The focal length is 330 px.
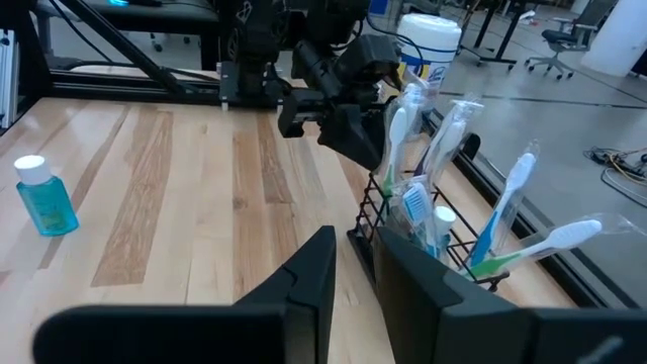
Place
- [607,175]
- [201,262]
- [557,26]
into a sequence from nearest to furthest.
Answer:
[201,262] → [607,175] → [557,26]

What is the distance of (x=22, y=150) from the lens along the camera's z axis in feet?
1.48

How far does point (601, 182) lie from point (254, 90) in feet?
9.59

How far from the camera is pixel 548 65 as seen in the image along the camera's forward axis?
484.0cm

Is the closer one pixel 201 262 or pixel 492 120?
pixel 201 262

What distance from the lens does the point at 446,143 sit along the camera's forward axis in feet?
0.99

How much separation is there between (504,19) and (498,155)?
353.0 centimetres

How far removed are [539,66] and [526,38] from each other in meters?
0.67

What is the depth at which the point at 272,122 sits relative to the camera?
0.63 metres

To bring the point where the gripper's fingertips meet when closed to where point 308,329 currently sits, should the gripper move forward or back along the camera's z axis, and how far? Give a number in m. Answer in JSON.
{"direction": "back", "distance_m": 0.059}

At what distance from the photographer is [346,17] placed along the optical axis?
0.36m

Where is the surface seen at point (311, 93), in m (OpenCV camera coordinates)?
(-0.012, -0.089, 0.326)

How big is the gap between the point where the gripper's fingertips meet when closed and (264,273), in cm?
27.4

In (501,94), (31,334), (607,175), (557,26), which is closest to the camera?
(31,334)

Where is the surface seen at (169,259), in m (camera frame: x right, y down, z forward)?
(-0.167, 0.082, 0.354)

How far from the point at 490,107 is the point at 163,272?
145.71 inches

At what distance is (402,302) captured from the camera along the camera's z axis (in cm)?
7.6

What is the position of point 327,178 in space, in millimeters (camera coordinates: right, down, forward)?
(5, -8, 517)

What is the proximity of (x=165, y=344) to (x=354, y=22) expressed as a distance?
1.279ft

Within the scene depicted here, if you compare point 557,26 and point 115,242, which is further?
point 557,26

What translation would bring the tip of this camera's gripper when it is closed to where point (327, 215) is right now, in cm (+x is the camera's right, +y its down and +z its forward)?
(-0.6, 2.6, 34.1)

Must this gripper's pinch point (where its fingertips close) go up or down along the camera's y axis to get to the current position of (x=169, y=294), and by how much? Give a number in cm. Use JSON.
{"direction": "down", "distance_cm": 9.1}

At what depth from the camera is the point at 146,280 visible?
330mm

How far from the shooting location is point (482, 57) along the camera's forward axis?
463.6cm

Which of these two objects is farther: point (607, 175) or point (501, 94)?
point (501, 94)

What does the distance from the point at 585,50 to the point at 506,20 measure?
116.7cm

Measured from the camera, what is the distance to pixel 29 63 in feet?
1.77
